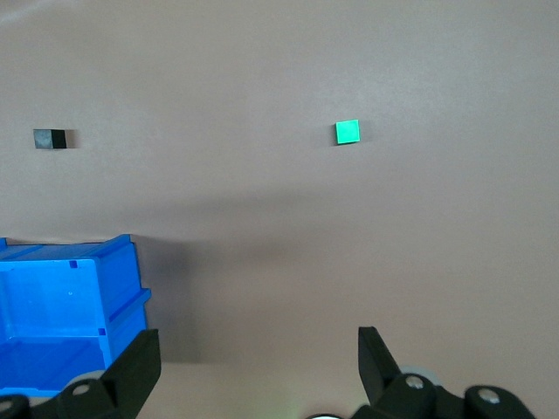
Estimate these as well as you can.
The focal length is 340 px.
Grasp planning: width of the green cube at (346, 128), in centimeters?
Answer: 3.8 cm or so.
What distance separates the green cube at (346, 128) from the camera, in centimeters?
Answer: Somewhere near 56.0 cm.
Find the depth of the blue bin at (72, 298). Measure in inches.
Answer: 27.6 in.
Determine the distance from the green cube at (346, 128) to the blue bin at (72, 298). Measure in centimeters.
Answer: approx 64.8 cm
